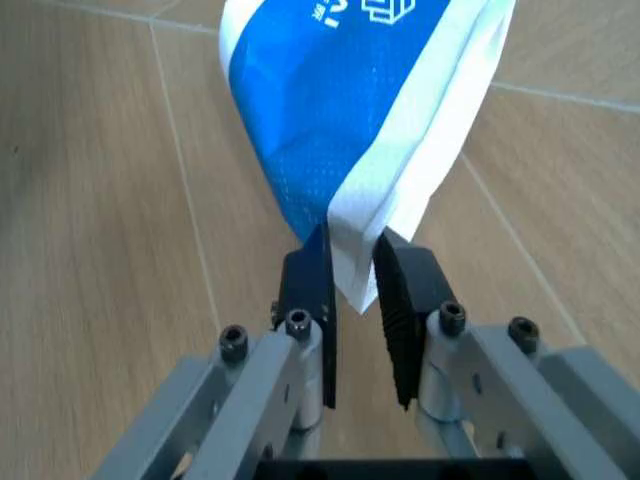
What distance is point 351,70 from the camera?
135mm

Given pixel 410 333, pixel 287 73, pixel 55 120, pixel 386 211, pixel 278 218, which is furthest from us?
pixel 55 120

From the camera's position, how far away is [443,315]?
0.083m

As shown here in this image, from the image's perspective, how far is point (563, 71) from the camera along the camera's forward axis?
182mm

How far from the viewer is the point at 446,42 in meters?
0.127

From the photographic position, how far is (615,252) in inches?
5.78

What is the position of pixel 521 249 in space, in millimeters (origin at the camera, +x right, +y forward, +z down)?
(99, 154, 3)

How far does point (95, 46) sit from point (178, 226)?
0.532ft

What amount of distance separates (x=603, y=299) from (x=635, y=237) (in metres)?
0.029

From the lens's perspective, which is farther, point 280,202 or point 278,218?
point 278,218

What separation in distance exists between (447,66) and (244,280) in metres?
0.121

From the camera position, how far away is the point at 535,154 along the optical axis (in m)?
0.168

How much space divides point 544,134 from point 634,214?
0.158 ft

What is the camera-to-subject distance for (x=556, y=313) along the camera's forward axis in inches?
5.61

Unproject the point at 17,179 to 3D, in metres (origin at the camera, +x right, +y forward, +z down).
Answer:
(-0.208, 0.221, -0.032)

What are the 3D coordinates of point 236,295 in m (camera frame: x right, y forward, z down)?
(-0.042, 0.169, 0.021)

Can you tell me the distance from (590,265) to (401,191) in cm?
9.8

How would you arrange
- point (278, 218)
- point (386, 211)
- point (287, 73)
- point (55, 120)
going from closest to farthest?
point (386, 211), point (287, 73), point (278, 218), point (55, 120)

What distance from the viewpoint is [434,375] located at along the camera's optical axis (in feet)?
0.282

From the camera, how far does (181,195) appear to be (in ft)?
0.641

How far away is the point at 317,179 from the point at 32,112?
0.820 feet

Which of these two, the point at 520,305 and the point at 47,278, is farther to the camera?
the point at 47,278

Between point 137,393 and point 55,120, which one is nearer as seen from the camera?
point 137,393
